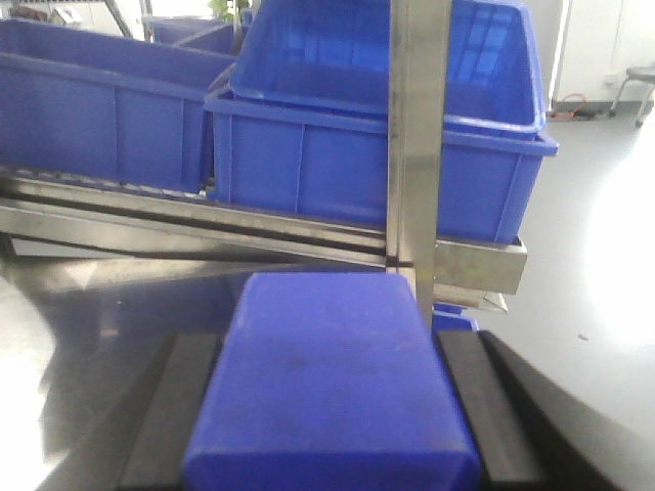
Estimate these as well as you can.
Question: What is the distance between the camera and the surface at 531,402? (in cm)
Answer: Maybe 8.3 cm.

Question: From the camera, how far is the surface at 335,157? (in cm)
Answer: It's 68.7 cm away.

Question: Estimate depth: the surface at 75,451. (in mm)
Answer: The depth is 80 mm.

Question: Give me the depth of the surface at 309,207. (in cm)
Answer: About 72.0 cm.

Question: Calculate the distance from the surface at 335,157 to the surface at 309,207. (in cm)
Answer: My estimate is 8.2 cm.

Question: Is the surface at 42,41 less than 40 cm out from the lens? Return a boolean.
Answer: false

